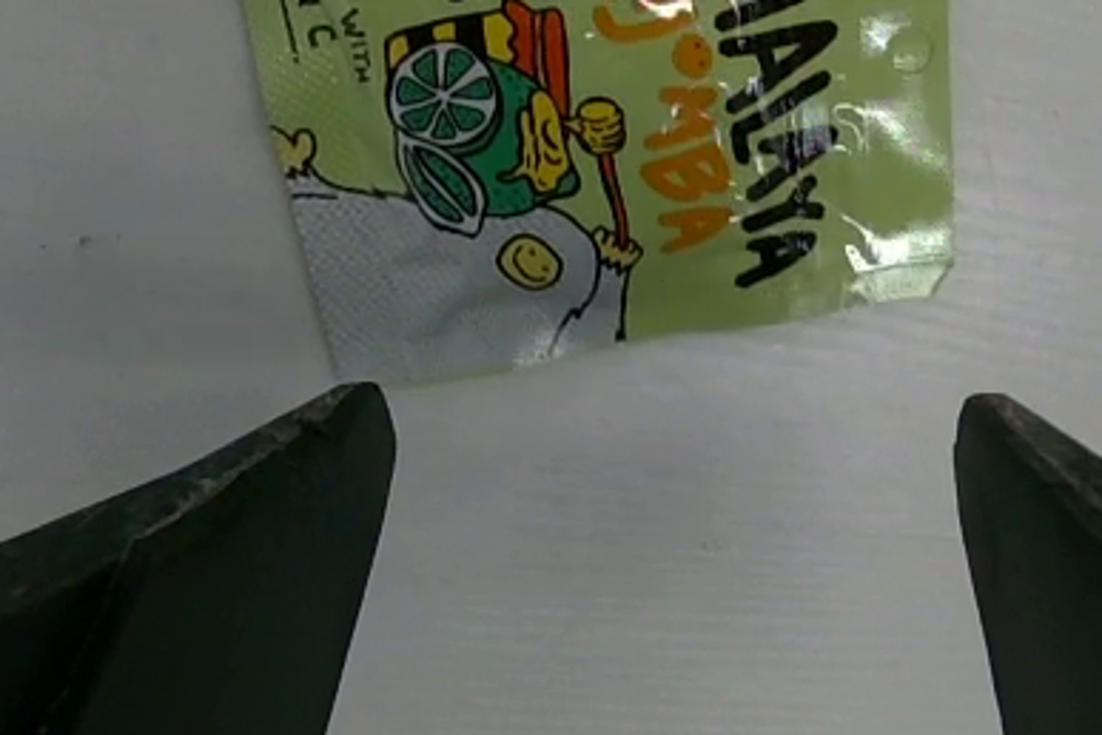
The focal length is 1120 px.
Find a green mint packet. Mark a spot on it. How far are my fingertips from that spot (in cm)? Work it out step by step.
Where the fingertips would meet: pixel (667, 416), depth ≈ 14.9 cm
Green mint packet: pixel (599, 66), depth ≈ 17.0 cm
Ahead = object depth - fingertip depth = 17.0 - 14.9 = 2.1 cm
Right of the fingertips ≈ -1.1 cm
Down from the fingertips ≈ -5.1 cm
Straight-line distance = √(ahead² + right² + down²) = √(2.1² + (-1.1)² + (-5.1)²) = 5.6 cm
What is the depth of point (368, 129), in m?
0.172
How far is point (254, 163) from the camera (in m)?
0.176
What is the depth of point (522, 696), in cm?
22.0
